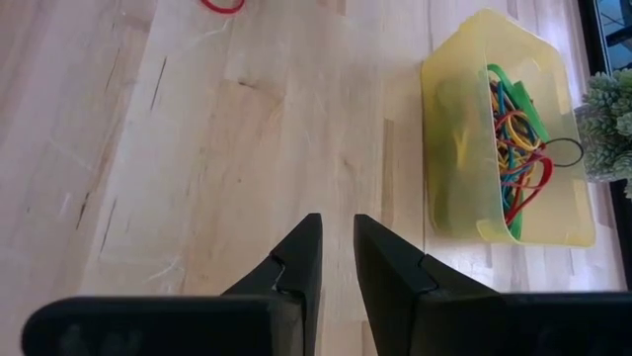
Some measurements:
<question>Which has the larger depth value, the spot at x=602, y=260 or the spot at x=123, y=275?</question>
<answer>Of the spot at x=602, y=260 and the spot at x=123, y=275, the more remote from the camera is the spot at x=602, y=260.</answer>
<question>Which has the larger depth value, the spot at x=347, y=253 or the spot at x=586, y=48?</question>
<answer>Of the spot at x=347, y=253 and the spot at x=586, y=48, the more remote from the camera is the spot at x=586, y=48.</answer>
<question>Which has the larger depth value, the spot at x=17, y=62 or the spot at x=490, y=260?</question>
<answer>Of the spot at x=17, y=62 and the spot at x=490, y=260, the more remote from the camera is the spot at x=490, y=260.</answer>
